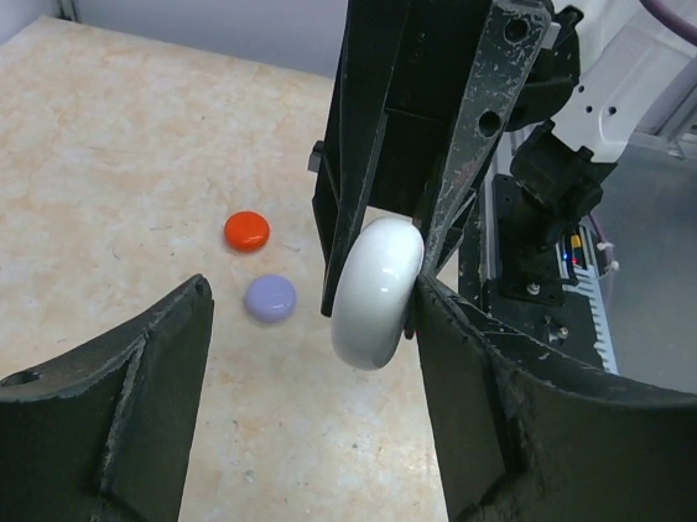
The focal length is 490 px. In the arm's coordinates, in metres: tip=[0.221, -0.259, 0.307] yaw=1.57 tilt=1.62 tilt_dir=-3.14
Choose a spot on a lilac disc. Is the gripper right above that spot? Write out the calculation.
Lilac disc: pixel (270, 299)
Spot straight below the gripper: (295, 515)
Gap right in the image ≈ -0.030 m
Gap up in the image ≈ 0.178 m
Image right, in the arm's axes = (cos(yaw), sin(yaw)) = (cos(1.57), sin(1.57)) = (0.001, 1.000)
Image up, in the arm's axes = (-sin(yaw), cos(yaw)) = (-1.000, 0.001)
Move = gap right × image right + gap up × image up = -0.030 × (0.001, 1.000) + 0.178 × (-1.000, 0.001) = (-0.178, -0.030) m
Target = tip + move = (0.221, -0.259) + (-0.178, -0.030) = (0.043, -0.289) m
Length of the move = √((-0.178)² + (-0.030)²) = 0.181 m
Lined up (within 0.02 m)? 0.181 ≥ 0.02, so no
